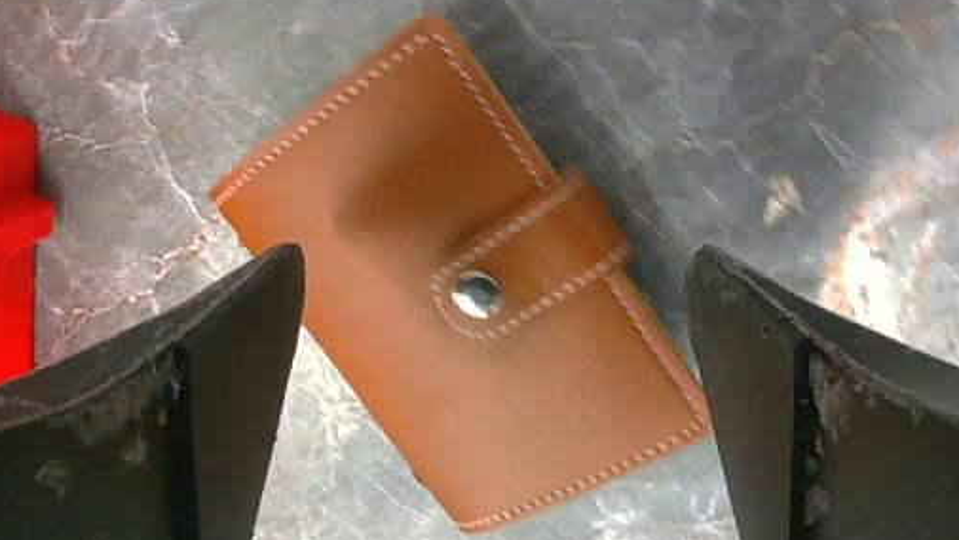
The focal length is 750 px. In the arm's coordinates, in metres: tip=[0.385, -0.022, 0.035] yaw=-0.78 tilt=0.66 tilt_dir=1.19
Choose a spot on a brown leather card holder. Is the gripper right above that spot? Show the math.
Brown leather card holder: at (477, 308)
Where the gripper would land: (497, 253)
Offset right in the picture ≈ -0.004 m
Offset up in the picture ≈ -0.013 m
Picture right, in the arm's axes = (cos(yaw), sin(yaw)) = (cos(-0.78), sin(-0.78)) = (0.711, -0.703)
Picture up, in the arm's axes = (-sin(yaw), cos(yaw)) = (0.703, 0.711)
Move = offset right * picture right + offset up * picture up = -0.004 * (0.711, -0.703) + (-0.013) * (0.703, 0.711) = (-0.012, -0.006) m
New position = tip + move = (0.385, -0.022) + (-0.012, -0.006) = (0.373, -0.028) m
Length of the move = sqrt((-0.012)^2 + (-0.006)^2) = 0.013 m
Lined up (within 0.02 m)? 0.013 < 0.02, so yes
